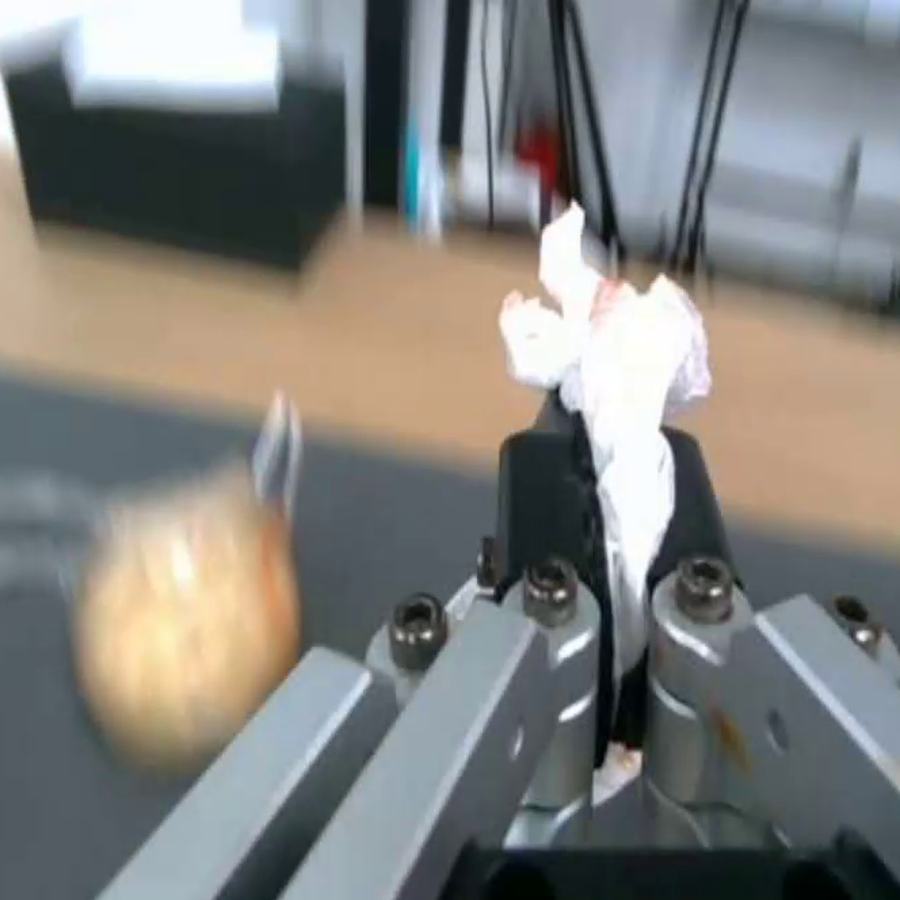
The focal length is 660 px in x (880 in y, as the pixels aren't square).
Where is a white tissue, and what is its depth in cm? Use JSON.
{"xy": [126, 57], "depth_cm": 42.9}
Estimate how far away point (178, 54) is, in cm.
43.5
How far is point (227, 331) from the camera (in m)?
0.412
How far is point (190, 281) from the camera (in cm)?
44.4
